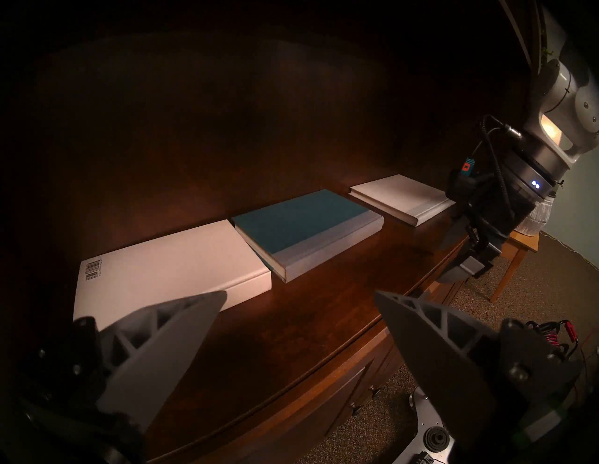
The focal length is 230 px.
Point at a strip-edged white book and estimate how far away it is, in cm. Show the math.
Position in the image: (402, 198)
Edges: (363, 183), (440, 213)
Span in pixels = √((440 - 363)² + (213 - 183)²) = 83 px
Real span ≈ 20.6 cm
Depth = focal length × real span / span in pixels = 230 × 20.6 / 83 = 57.1 cm
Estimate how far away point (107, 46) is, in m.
0.187
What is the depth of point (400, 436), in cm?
71.0
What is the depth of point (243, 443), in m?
0.167
